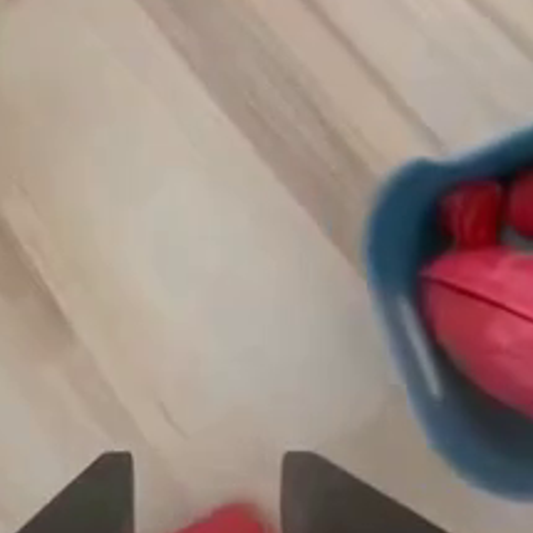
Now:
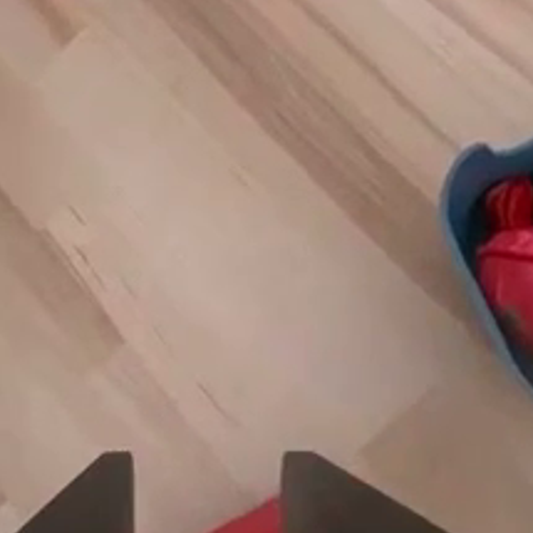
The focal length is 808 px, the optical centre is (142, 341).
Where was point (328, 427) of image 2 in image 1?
[279, 435]
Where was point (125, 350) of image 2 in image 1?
[76, 344]
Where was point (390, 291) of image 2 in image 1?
[344, 295]
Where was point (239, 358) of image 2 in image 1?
[187, 359]
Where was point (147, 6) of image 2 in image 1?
out of view
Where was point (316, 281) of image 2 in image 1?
[266, 280]
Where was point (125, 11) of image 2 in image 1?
out of view
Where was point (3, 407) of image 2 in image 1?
out of view
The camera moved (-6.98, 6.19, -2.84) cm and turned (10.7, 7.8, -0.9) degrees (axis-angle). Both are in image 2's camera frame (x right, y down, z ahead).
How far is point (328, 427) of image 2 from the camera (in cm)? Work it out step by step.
Match in image 1: (279, 435)
Lens distortion: small
With the camera's turn undone = (279, 435) rotated by (-10.7, -7.8, 0.9) degrees = (168, 592)
Parallax in y = 592 - 427 = 165 px
Pixels from centre = 592 - 341 = 251 px
Depth = (focal length · move down - pixels from centre · move ahead) / parallax = (808 · 6.19 - 251 · (-2.84)) / 165 = (5001.52 - (-712.84)) / 165 = 5714.36 / 165 = 34.6 cm
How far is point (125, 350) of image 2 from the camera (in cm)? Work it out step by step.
Match in image 1: (76, 344)
Lens distortion: small
With the camera's turn undone = (76, 344) rotated by (-10.7, -7.8, 0.9) degrees = (-41, 497)
Parallax in x = -41 - 125 = -166 px
Pixels from centre = -41 - 142 = -183 px
Depth = (focal length · move right - pixels from centre · move ahead) / parallax = (808 · (-6.98) - (-183) · (-2.84)) / (-166) = (-5639.84 - 519.72) / (-166) = -6159.56 / (-166) = 37.1 cm
